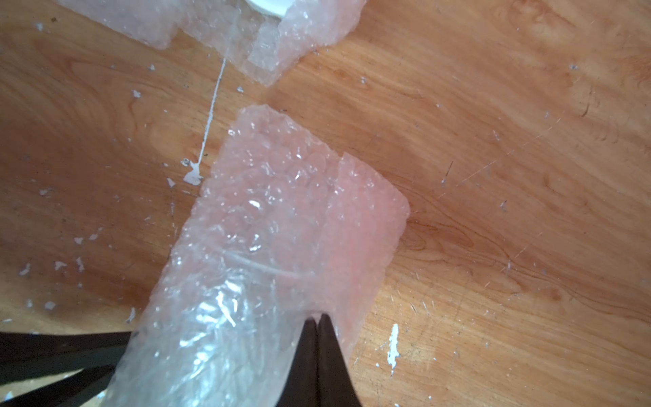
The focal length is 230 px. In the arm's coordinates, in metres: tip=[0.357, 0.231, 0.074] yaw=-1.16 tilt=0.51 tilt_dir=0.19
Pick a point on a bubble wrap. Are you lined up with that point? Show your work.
Bubble wrap: pixel (263, 43)
Going straight down, the gripper lands at: (309, 282)
Gap right in the picture ~ -0.032 m
Gap up in the picture ~ 0.145 m
Picture right, in the arm's axes = (cos(yaw), sin(yaw)) = (cos(-1.16), sin(-1.16)) = (0.399, -0.917)
Picture up, in the arm's axes = (-sin(yaw), cos(yaw)) = (0.917, 0.399)
Move = gap right * picture right + gap up * picture up = -0.032 * (0.399, -0.917) + 0.145 * (0.917, 0.399) = (0.120, 0.087) m
New position = tip + move = (0.357, 0.231) + (0.120, 0.087) = (0.477, 0.318) m
Length of the move = sqrt(0.120**2 + 0.087**2) = 0.148 m
Lined up (within 0.02 m)? 0.148 >= 0.02, so no
